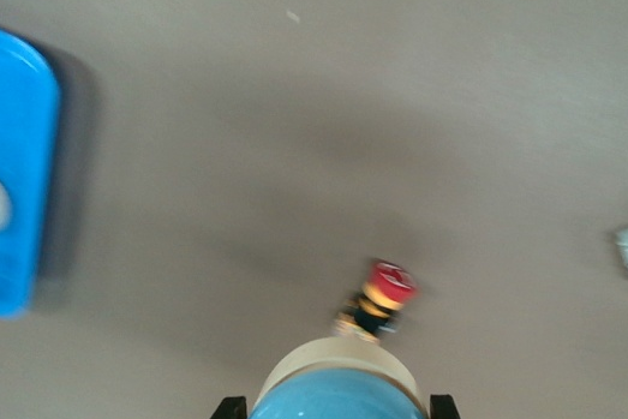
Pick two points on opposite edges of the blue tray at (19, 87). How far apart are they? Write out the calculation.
Physical size ≈ 24.8 cm
Edge pixels: (20, 40), (20, 313)
Size in the image = 313 − 40 = 273 px
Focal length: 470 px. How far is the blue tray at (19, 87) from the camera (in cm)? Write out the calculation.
Depth = focal length × physical size / size in the image = 470 × 24.8 / 273 = 42.7 cm
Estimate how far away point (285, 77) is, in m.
0.371
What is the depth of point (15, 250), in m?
0.459
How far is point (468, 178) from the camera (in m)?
0.369
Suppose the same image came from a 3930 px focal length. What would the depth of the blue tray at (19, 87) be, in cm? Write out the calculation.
Depth = focal length × physical size / size in the image = 3930 × 24.8 / 273 = 357.0 cm
